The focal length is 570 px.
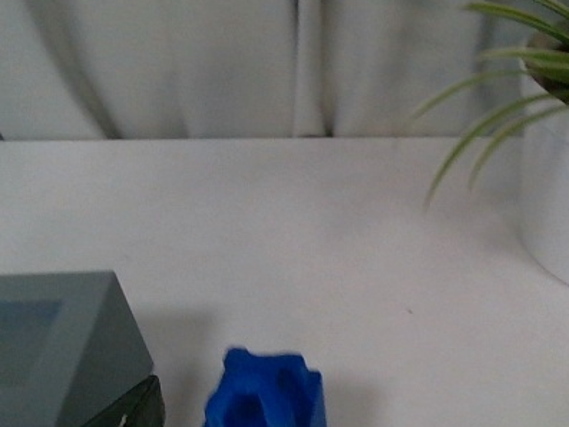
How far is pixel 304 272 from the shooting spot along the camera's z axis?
1.317 ft

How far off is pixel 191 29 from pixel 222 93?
0.06 m

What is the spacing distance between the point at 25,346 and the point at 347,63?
32.9 centimetres

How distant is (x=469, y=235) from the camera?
0.41 metres

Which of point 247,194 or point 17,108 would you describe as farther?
point 17,108

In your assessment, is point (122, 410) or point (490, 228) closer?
point (122, 410)

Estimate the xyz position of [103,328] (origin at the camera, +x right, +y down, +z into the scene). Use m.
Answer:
(-0.086, 0.055, 0.278)

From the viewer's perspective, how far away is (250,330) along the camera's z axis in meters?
0.36

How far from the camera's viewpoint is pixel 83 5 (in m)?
0.49

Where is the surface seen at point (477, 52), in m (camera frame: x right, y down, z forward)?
(0.157, -0.131, 0.461)

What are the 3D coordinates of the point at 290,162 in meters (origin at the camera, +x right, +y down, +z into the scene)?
(0.006, -0.044, 0.513)

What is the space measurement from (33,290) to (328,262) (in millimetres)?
193

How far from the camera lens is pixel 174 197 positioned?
19.38 inches

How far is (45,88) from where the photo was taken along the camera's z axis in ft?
1.75

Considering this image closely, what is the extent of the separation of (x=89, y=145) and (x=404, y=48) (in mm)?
310

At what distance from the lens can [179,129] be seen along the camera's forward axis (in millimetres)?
561

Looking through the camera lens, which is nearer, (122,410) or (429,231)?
(122,410)

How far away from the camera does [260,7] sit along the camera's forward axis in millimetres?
452

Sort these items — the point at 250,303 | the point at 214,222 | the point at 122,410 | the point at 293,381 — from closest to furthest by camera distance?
the point at 122,410
the point at 293,381
the point at 250,303
the point at 214,222

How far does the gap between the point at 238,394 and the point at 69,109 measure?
40.5cm

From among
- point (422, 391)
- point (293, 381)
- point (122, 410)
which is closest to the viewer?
point (122, 410)

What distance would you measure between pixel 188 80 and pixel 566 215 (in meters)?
0.34

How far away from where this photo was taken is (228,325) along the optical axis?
370 mm
